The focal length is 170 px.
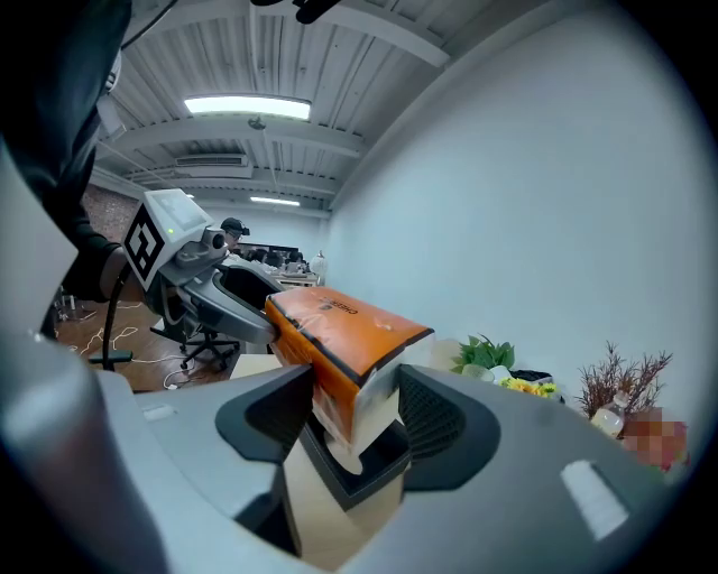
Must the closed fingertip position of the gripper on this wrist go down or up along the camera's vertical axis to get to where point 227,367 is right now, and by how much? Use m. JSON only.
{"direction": "down", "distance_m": 0.814}

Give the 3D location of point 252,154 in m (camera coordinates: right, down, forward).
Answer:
(-1.965, -2.382, 2.362)

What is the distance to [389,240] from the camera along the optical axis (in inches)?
65.30

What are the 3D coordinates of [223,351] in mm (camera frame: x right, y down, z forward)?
(-1562, 789, 1563)

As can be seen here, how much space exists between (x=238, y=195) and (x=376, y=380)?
17.908 ft

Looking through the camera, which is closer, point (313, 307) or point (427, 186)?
point (313, 307)

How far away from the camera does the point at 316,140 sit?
6.064 ft

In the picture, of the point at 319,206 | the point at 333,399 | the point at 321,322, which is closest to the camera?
the point at 333,399

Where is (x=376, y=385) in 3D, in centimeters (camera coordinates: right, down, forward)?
(0.8, 5.1, 7.7)

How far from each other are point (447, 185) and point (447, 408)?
1.27m

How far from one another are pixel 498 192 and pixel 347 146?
2.19 metres

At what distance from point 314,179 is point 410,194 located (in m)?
3.02

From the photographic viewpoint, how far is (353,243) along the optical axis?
2.63 metres

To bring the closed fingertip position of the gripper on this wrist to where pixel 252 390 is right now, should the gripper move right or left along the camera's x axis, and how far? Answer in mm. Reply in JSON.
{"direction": "left", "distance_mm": 33}

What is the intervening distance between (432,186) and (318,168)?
9.846 feet

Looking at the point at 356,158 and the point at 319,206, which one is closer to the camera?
the point at 356,158

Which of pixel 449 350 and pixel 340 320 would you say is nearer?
pixel 340 320

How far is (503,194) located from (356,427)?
3.379ft

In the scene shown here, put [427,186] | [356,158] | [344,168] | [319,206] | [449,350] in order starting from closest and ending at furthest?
[449,350] < [427,186] < [356,158] < [344,168] < [319,206]

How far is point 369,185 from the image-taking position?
2142 millimetres

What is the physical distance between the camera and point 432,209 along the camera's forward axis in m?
1.10

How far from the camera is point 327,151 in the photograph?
8.269 ft

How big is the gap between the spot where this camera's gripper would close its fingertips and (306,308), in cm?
4.6

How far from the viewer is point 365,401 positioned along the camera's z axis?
0.07 meters

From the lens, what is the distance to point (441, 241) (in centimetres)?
103.8

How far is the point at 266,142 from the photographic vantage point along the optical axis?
1.94 m

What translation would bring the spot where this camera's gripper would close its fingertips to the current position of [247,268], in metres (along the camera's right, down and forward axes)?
(-0.135, -0.071, 0.084)
